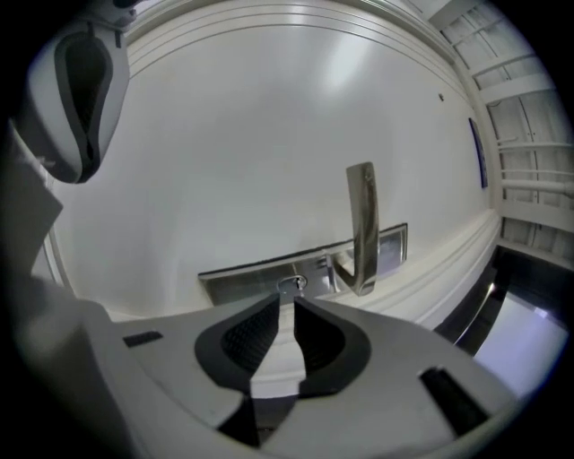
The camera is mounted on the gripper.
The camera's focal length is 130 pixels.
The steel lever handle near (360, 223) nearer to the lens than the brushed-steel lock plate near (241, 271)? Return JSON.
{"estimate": true}
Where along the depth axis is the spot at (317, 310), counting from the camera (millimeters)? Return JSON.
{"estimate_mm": 76}
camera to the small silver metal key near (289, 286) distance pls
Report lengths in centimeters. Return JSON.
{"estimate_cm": 16.5}
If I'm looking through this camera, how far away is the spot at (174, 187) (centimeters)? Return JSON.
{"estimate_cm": 14.0}
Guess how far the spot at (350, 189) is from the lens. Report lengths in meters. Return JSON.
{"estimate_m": 0.108}
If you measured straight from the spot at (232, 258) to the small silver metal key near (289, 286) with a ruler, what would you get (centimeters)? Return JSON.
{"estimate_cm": 8.1}
